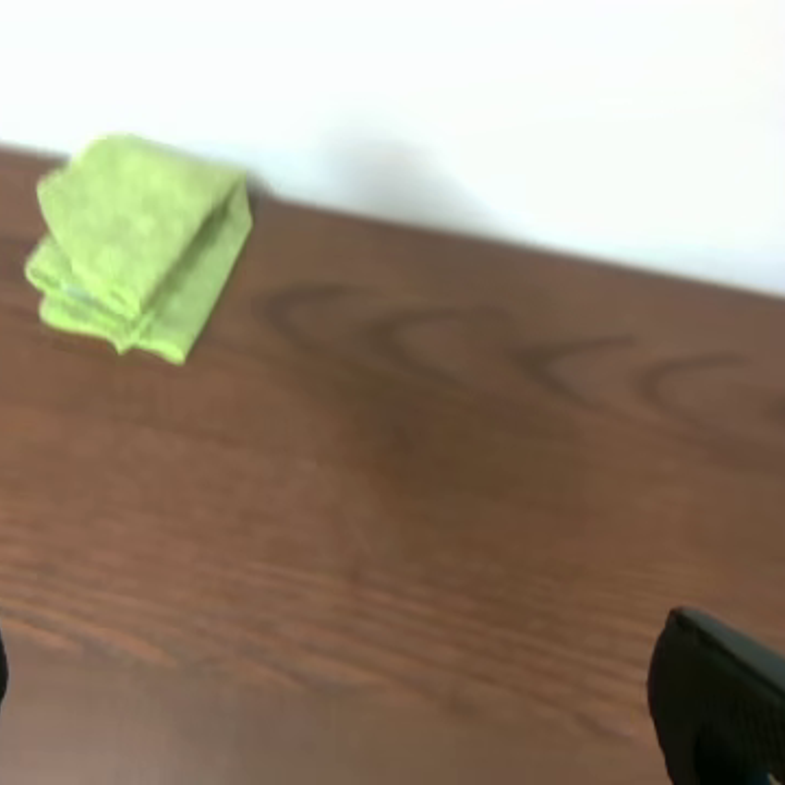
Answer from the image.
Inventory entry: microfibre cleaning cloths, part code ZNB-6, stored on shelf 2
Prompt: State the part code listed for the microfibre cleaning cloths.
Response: ZNB-6

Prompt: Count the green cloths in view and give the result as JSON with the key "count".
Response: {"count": 1}

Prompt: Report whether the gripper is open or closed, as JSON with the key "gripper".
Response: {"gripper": "open"}

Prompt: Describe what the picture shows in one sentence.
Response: A folded light green cloth lies on a dark brown wood-grain surface next to a white area, with dark gripper fingers at the lower edges.

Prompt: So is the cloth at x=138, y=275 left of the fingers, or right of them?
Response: left

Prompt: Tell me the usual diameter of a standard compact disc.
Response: A standard compact disc is 12 centimetres in diameter.

